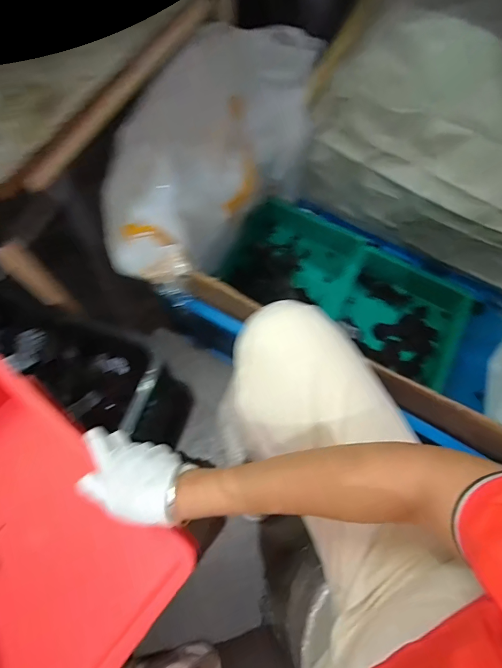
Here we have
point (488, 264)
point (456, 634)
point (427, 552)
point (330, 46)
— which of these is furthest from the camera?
point (488, 264)

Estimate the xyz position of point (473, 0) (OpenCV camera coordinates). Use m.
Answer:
(0.390, -0.585, 0.663)

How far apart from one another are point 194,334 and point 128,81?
1.491 ft

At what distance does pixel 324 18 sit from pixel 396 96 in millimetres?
180

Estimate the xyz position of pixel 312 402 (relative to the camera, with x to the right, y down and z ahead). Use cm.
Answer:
(6.7, 7.4, 40.8)

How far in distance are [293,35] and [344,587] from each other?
81.1 cm

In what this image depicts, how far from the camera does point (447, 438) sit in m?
0.579

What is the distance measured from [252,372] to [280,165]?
535 millimetres

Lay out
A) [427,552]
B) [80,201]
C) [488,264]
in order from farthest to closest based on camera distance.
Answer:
[80,201]
[488,264]
[427,552]

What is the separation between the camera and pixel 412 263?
2.968ft

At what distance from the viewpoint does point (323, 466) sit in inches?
12.95

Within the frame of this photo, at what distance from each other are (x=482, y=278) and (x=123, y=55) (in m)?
0.799

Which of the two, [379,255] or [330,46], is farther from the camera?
[379,255]

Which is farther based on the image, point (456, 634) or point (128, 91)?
point (128, 91)

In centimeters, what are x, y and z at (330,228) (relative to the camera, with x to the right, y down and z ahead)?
(18.9, -25.0, 90.1)

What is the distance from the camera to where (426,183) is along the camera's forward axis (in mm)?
734

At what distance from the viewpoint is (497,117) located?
2.129 feet

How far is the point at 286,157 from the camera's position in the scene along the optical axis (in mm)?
789

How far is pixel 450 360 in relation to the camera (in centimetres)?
82.6

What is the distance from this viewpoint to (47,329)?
66.2 cm

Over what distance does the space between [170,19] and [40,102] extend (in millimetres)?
205

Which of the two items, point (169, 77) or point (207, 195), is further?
point (207, 195)

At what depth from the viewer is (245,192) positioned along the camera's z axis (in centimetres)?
76.6
